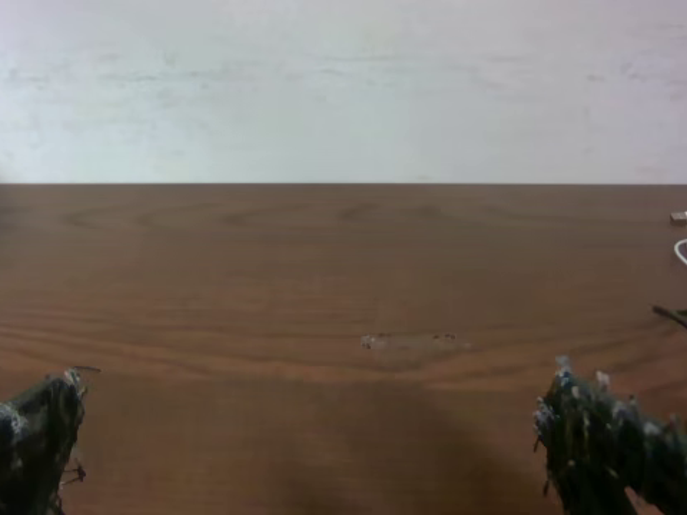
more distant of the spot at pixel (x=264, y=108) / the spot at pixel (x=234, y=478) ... the spot at pixel (x=264, y=108)
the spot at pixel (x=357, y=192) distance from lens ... 593 mm
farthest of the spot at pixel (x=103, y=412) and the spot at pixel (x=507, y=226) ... the spot at pixel (x=507, y=226)
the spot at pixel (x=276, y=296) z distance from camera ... 407 mm
